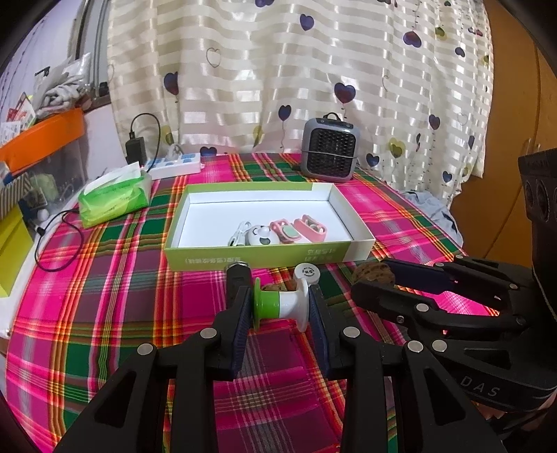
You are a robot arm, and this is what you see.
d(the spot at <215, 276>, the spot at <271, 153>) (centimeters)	44.5
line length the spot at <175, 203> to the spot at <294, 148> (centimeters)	39.0
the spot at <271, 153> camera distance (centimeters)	56.7
